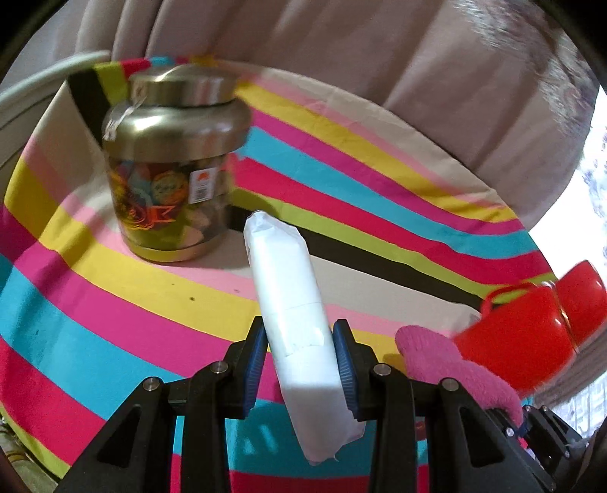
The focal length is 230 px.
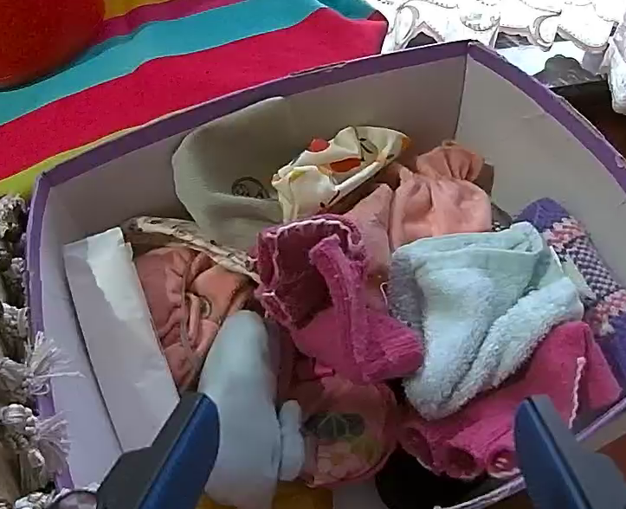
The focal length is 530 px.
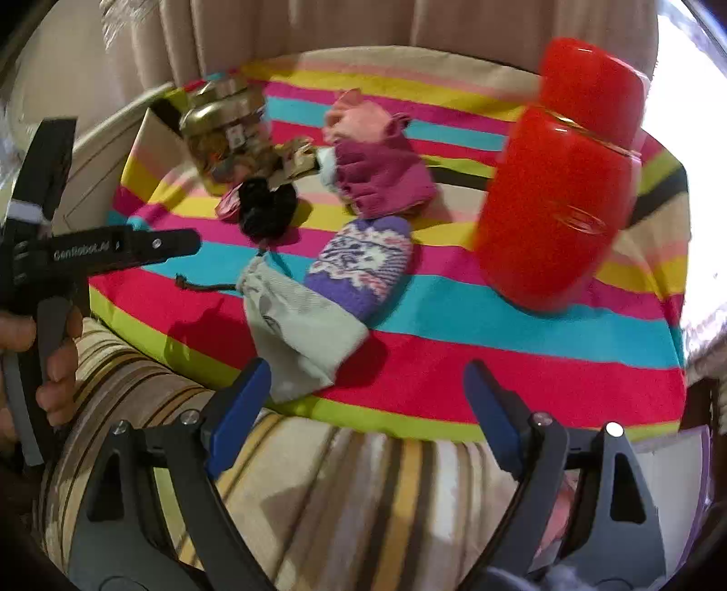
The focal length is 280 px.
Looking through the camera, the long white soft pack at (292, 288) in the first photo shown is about 116 mm away.
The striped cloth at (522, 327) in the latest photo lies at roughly 222 mm from the camera.
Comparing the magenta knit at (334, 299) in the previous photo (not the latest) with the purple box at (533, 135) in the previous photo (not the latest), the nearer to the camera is the magenta knit.
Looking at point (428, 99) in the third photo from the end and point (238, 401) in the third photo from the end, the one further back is point (428, 99) in the third photo from the end.
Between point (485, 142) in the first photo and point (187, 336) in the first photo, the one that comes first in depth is point (187, 336) in the first photo.
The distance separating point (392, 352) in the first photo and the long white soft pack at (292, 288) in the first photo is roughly 219 mm.
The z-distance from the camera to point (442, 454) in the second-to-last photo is 223 mm.
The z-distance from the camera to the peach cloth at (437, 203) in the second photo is 320 mm.
